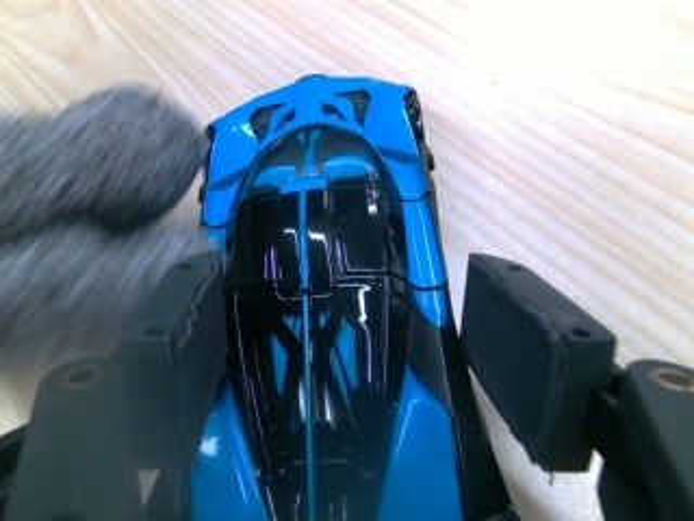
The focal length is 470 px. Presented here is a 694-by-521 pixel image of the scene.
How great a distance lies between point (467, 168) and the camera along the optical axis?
15.5 cm

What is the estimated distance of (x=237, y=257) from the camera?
0.110 meters

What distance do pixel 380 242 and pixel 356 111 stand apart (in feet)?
0.175

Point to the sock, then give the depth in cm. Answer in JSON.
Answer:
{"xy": [7, 237], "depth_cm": 8.7}

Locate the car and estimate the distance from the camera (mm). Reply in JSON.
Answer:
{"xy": [322, 294], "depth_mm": 101}

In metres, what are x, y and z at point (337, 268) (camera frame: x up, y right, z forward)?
(-0.002, -0.002, 0.103)

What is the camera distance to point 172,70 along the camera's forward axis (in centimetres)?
19.8

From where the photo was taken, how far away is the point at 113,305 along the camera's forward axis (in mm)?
98

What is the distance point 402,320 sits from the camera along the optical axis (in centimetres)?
10.2

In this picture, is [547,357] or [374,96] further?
[374,96]

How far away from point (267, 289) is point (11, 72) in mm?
211

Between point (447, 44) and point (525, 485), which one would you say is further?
point (447, 44)

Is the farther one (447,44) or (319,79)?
(447,44)

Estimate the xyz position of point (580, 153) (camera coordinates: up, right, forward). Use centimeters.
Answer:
(3.3, 7.2, 15.3)

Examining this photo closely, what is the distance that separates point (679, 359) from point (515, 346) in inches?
2.67

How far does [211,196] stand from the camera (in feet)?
0.427

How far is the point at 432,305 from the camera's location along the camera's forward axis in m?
0.093

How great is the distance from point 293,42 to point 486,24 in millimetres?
77

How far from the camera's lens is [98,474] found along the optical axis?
1.79 inches
